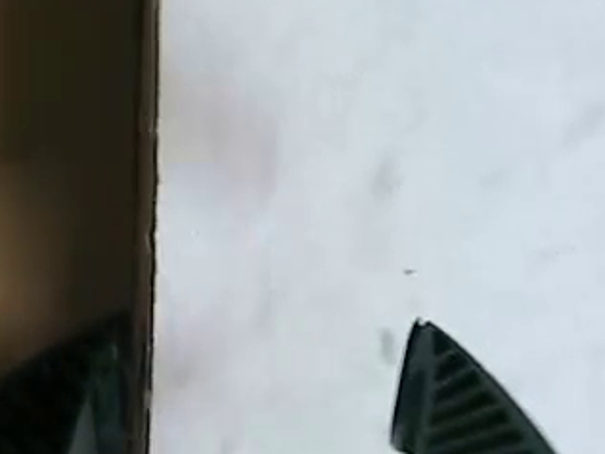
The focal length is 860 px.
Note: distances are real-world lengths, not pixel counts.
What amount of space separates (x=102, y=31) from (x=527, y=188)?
0.088 metres

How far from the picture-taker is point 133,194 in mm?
161

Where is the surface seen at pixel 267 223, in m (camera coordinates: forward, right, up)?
(0.173, -0.007, 0.001)

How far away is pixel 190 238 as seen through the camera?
6.71 inches

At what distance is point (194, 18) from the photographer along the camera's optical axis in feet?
0.549

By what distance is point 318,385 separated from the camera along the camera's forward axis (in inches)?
6.93

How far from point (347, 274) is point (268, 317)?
0.018 metres

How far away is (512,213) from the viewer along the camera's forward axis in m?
0.178

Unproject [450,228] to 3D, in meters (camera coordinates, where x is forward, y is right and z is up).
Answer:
(0.177, 0.029, 0.000)

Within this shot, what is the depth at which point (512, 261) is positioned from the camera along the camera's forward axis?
17.8 cm

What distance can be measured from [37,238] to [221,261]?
0.036 m

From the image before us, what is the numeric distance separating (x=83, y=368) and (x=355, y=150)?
0.077 metres

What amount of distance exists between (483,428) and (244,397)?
75 millimetres

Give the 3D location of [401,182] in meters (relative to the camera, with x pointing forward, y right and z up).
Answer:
(0.175, 0.019, 0.009)

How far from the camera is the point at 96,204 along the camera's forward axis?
0.163 metres

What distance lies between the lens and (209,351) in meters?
0.173

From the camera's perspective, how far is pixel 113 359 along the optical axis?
4.82 inches

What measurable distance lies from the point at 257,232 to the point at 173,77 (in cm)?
3.5
